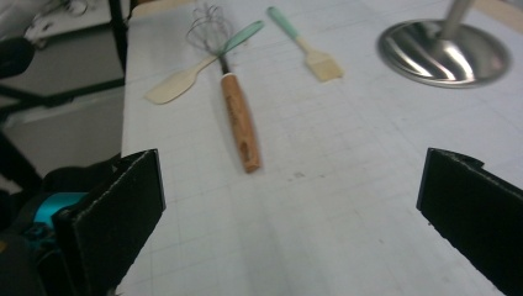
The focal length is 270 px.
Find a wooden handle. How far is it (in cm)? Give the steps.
Pixel: (237, 105)
Edges: (231, 124), (251, 119)
Size in pixels = √((251 − 231)² + (124 − 119)²) = 21 px
Actual size ≈ 2.0 cm
Distance from the camera = focal length × actual size ÷ size in pixels = 270 × 2.0 ÷ 21 = 25.7 cm
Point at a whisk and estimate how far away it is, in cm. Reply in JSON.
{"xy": [210, 33], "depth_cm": 41.1}
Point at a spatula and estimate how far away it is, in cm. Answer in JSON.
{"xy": [320, 62], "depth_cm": 33.0}
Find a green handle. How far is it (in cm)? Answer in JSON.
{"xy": [276, 15], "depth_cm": 41.7}
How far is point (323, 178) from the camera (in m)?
0.24
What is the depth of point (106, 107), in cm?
125.9
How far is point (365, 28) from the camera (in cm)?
37.8
